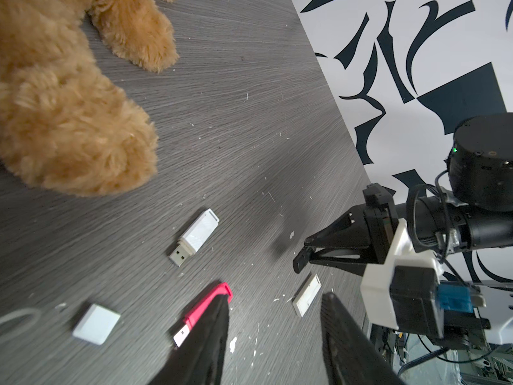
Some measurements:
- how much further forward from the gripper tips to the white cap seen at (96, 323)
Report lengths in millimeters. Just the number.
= 19
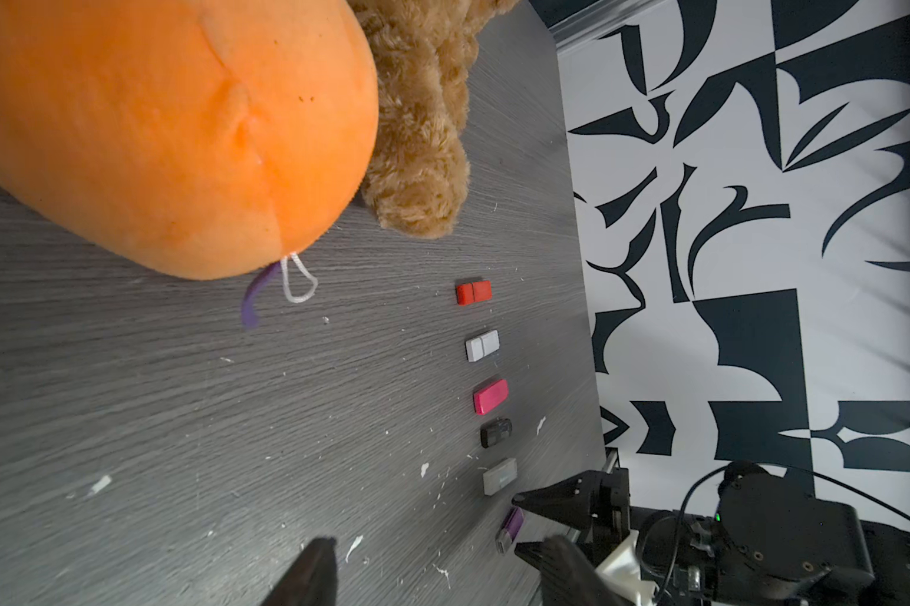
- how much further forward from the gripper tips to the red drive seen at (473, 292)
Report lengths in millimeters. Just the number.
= 278
